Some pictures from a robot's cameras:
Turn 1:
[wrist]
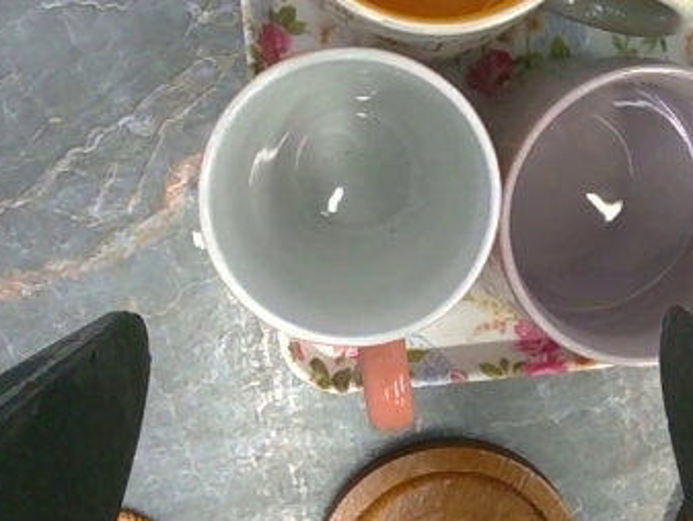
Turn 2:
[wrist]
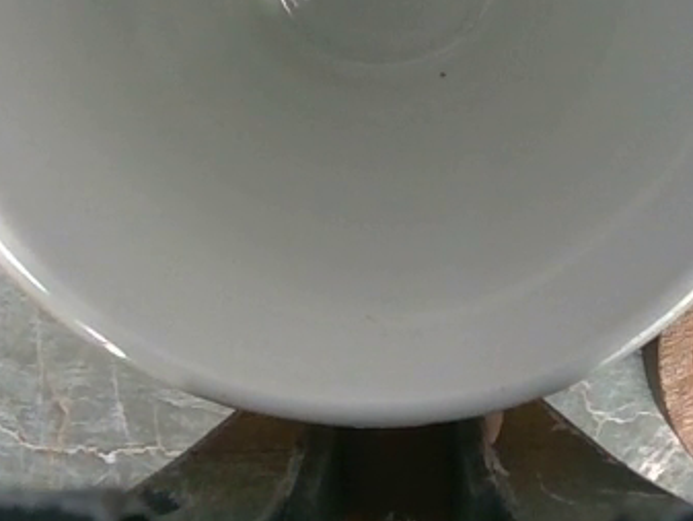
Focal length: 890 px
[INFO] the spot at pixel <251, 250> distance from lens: 9.4 cm
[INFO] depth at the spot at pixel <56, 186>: 8.5 cm
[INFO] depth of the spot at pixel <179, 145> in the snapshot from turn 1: 34.4 cm
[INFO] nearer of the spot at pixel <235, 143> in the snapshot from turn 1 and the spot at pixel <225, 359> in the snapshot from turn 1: the spot at pixel <235, 143> in the snapshot from turn 1
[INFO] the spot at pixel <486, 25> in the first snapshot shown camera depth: 21.6 cm
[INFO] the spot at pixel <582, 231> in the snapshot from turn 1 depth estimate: 33.9 cm
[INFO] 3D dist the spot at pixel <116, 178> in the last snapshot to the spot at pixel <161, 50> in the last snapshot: 2.5 cm
